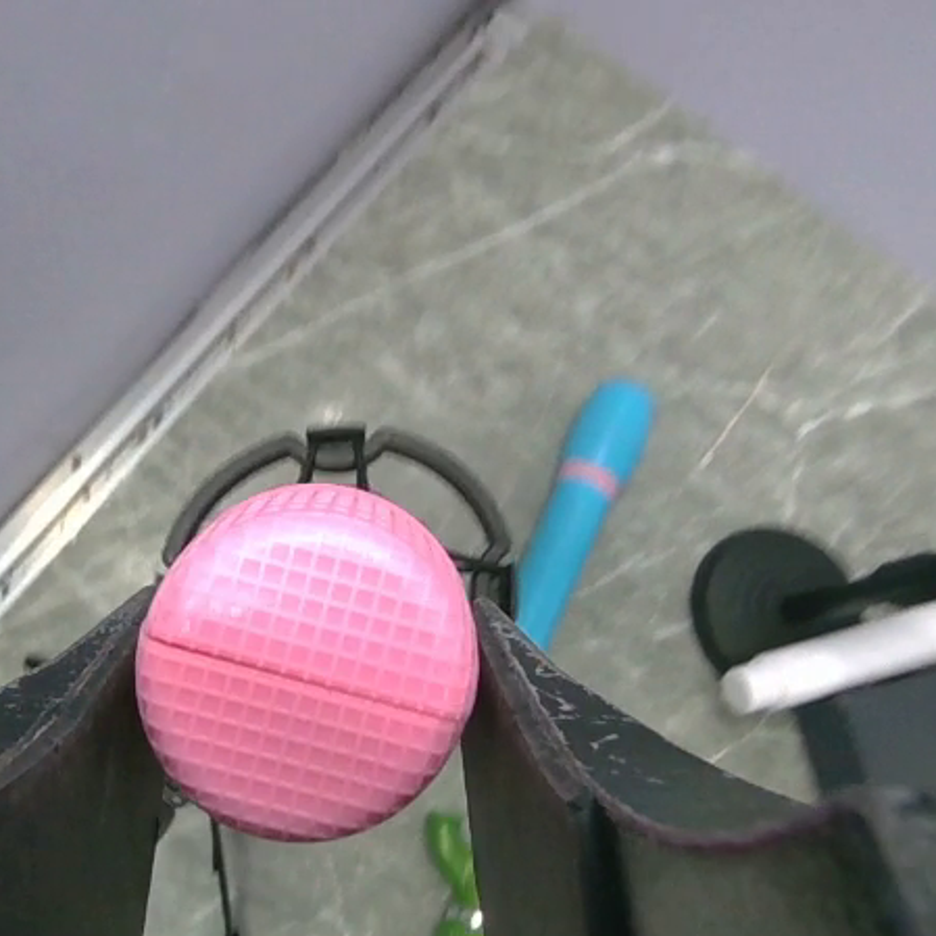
<question>how wide the pink microphone at column 307, row 678 is in millimetres? Digits only.</question>
<answer>41</answer>
<question>Tell me how far into the scene the pink microphone at column 307, row 678 sits, measured from the camera. (in millimetres) Digits only.</question>
<answer>107</answer>
